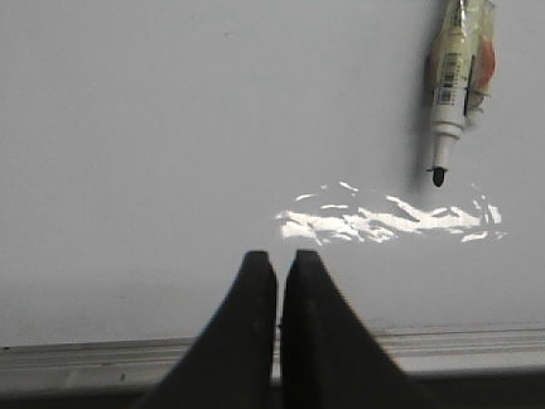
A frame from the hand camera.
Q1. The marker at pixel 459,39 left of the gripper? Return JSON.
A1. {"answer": false}

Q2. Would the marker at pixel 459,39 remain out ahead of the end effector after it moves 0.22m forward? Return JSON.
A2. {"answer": false}

